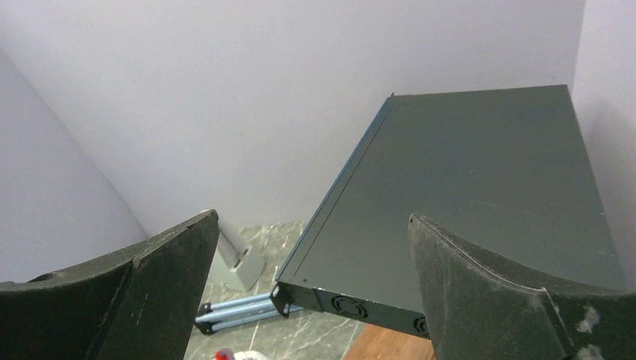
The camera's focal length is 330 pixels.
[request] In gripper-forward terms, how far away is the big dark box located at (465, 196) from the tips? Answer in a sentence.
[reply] The gripper's remaining advance to be level with the big dark box located at (465, 196) is 0.138 meters.
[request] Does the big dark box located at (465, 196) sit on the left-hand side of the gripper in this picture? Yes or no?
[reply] No.
